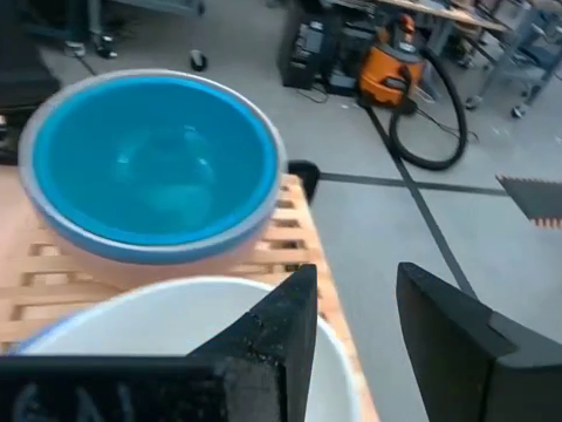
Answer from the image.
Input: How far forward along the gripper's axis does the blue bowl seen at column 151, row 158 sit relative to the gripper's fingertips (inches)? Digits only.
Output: 7.7
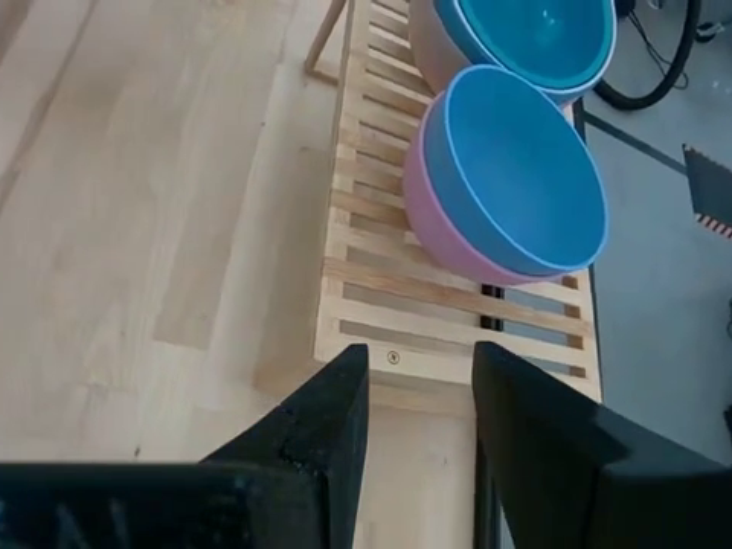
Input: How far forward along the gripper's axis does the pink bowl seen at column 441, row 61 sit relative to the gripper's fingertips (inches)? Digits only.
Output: 12.4
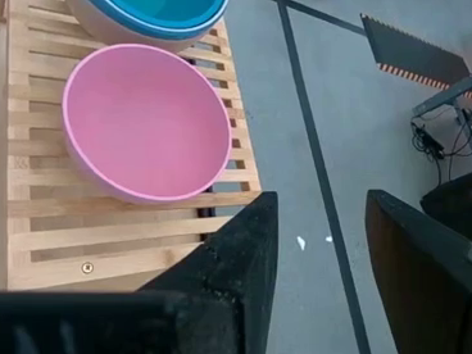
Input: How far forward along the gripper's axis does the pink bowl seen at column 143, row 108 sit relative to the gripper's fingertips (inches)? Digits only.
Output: 10.6
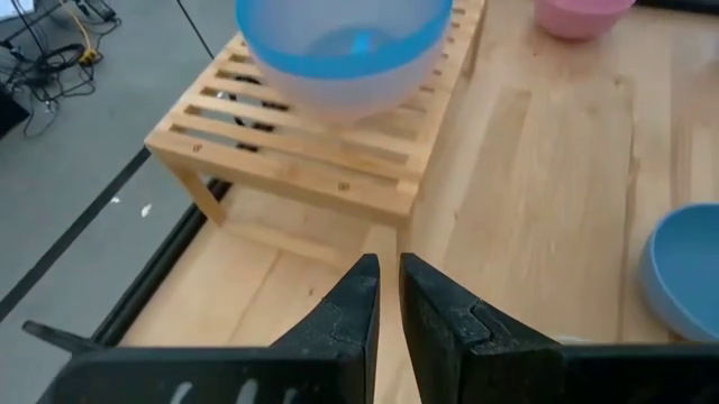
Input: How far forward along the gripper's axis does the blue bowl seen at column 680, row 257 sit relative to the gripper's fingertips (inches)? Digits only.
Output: 9.7
